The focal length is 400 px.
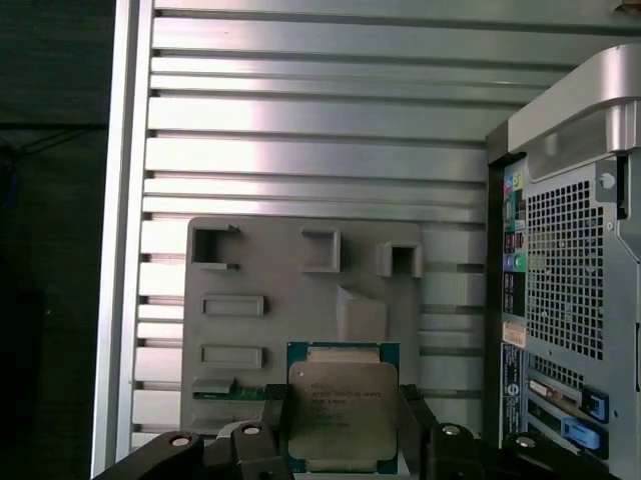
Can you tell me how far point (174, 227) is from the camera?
37.7 centimetres

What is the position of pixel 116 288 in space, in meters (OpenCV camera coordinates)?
(-0.191, 0.042, 0.374)

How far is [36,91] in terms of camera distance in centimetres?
124.4

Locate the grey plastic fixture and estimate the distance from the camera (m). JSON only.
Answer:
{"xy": [301, 311], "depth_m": 0.367}

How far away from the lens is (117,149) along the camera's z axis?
378 mm

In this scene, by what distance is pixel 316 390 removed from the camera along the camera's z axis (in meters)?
0.152

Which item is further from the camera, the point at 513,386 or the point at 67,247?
the point at 67,247

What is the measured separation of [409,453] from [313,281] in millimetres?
248

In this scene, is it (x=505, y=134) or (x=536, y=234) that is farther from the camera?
(x=505, y=134)

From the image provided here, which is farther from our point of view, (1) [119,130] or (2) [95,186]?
(2) [95,186]

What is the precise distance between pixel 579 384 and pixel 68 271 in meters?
1.332

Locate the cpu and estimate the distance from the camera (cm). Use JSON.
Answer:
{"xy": [341, 408], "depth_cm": 15.2}

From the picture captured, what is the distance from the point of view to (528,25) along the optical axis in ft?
1.271

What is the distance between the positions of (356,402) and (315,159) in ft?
0.883

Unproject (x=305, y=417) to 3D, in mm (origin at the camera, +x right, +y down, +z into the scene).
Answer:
(-5, 67, 152)

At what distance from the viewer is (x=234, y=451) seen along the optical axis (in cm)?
9.9

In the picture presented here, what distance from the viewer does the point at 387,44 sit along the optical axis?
38.5 cm

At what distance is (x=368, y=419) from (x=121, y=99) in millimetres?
372

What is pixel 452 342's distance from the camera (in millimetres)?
374
